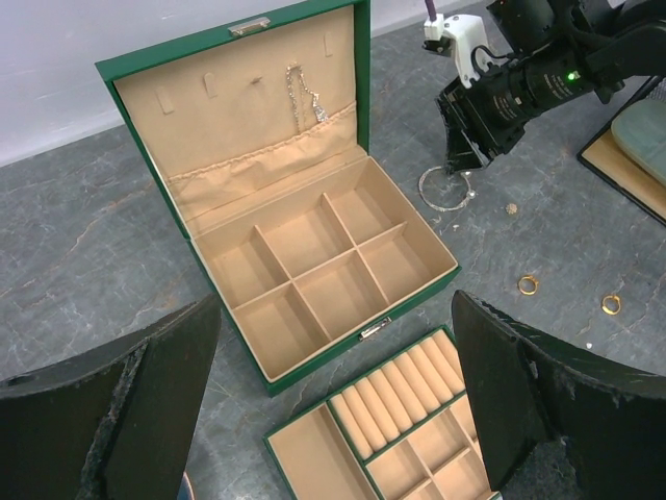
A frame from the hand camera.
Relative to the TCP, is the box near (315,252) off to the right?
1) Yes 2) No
2

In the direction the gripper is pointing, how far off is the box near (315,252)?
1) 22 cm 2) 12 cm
1

